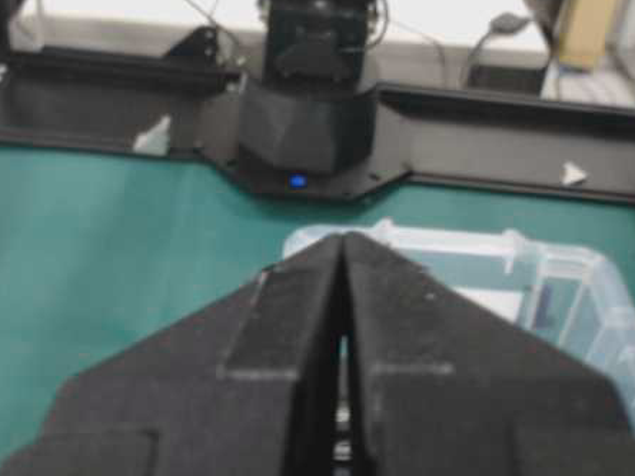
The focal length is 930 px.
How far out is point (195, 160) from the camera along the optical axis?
0.80 metres

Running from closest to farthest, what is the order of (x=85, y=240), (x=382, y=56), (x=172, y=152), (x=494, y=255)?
(x=494, y=255)
(x=85, y=240)
(x=172, y=152)
(x=382, y=56)

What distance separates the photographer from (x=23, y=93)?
858 millimetres

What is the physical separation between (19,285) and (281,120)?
0.24 m

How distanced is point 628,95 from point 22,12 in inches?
71.62

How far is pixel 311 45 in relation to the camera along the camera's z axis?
2.427ft

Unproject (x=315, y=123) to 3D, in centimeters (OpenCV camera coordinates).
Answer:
(-0.2, -9.2, 74.7)

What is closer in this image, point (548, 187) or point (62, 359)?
point (62, 359)

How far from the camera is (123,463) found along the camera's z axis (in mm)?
71

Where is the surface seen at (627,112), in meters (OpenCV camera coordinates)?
(0.312, -0.127, 0.927)

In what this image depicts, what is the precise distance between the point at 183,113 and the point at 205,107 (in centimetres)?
3.1

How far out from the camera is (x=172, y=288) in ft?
2.23

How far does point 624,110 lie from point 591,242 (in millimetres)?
211

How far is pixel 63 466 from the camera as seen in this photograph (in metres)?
0.07

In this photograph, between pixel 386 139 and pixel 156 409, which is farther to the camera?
pixel 386 139

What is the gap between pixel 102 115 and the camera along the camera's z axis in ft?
2.77

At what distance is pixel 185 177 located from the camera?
789 millimetres

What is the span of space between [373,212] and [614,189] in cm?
23.3

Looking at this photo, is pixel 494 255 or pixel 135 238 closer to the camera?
pixel 494 255

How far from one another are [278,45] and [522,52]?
46.5cm

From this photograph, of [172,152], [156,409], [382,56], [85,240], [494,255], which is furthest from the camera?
[382,56]

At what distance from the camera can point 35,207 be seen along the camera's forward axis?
73.4 cm

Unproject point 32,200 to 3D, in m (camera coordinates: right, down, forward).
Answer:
(-0.225, -0.029, 0.740)
